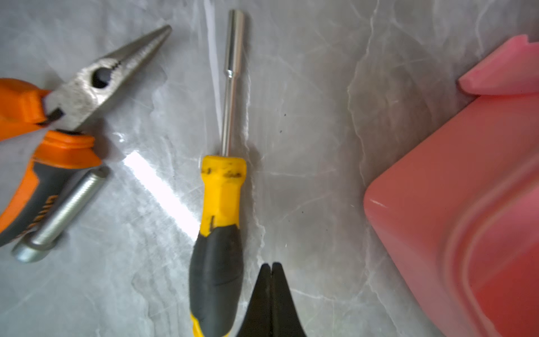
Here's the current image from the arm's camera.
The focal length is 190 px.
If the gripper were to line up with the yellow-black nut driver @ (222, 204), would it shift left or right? left
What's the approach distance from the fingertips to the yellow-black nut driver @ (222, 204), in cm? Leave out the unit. 2.5
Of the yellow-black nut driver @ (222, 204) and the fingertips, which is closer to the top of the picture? the yellow-black nut driver @ (222, 204)
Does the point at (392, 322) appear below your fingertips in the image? yes
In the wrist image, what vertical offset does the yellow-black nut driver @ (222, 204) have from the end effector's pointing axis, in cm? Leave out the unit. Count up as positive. 2.2
